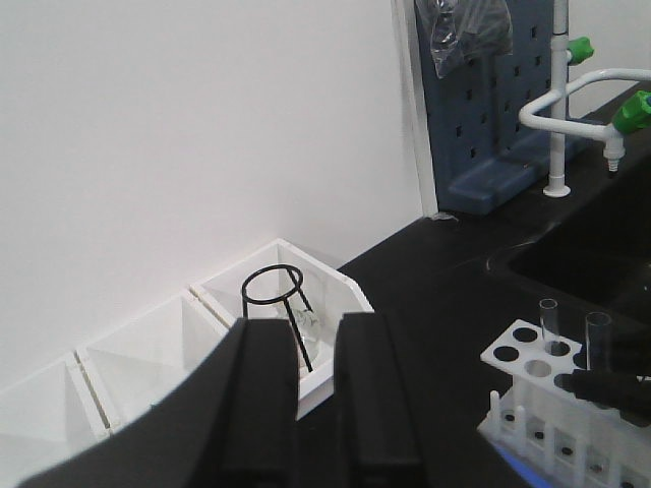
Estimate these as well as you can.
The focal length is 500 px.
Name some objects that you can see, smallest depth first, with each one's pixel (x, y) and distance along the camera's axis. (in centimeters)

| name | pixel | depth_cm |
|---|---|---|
| glass test tube | [598, 326] | 40.0 |
| white test tube rack | [567, 440] | 47.1 |
| glass test tube | [548, 307] | 47.4 |
| white plastic bin | [50, 416] | 62.9 |
| white plastic bin | [129, 369] | 67.3 |
| white lab faucet | [610, 134] | 67.4 |
| white plastic bin | [332, 294] | 67.6 |
| clear plastic bag | [461, 32] | 75.9 |
| black sink | [600, 255] | 95.2 |
| blue drying rack | [483, 157] | 98.3 |

